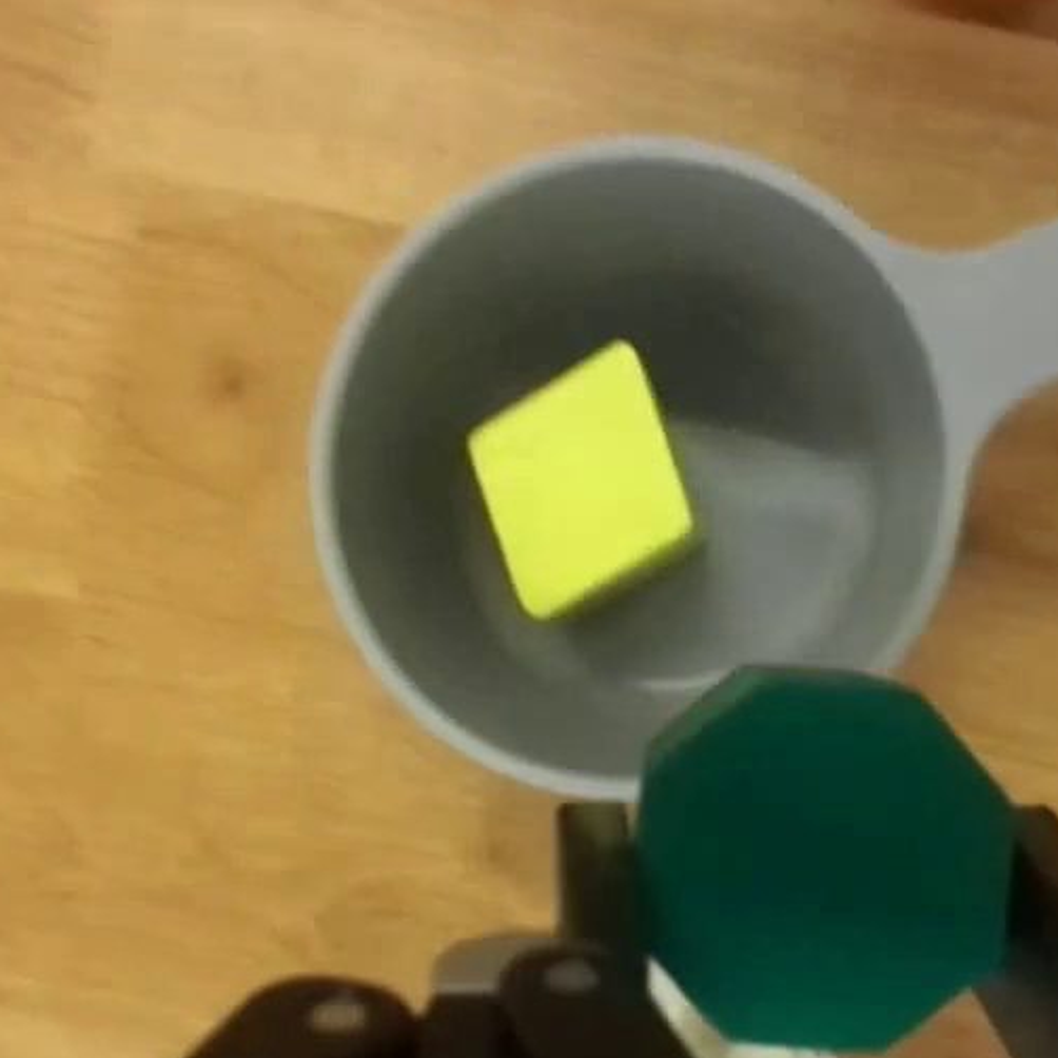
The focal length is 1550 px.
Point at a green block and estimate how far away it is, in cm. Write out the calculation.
Location: (825, 871)
Endpoints: (815, 1049), (832, 671)
Span in pixels = sqrt((832 - 815)**2 + (1049 - 671)**2) = 378 px
Real span ~ 3.9 cm
Distance = focal length * real span / span in pixels = 1550 * 3.9 / 378 = 16.0 cm
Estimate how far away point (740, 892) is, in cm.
15.7
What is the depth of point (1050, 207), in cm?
24.8
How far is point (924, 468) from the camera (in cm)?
20.9
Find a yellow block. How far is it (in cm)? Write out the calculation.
Location: (578, 481)
Endpoints: (545, 384), (616, 591)
Span in pixels = sqrt((616 - 545)**2 + (591 - 384)**2) = 219 px
Real span ~ 3.2 cm
Distance = focal length * real span / span in pixels = 1550 * 3.2 / 219 = 22.6 cm
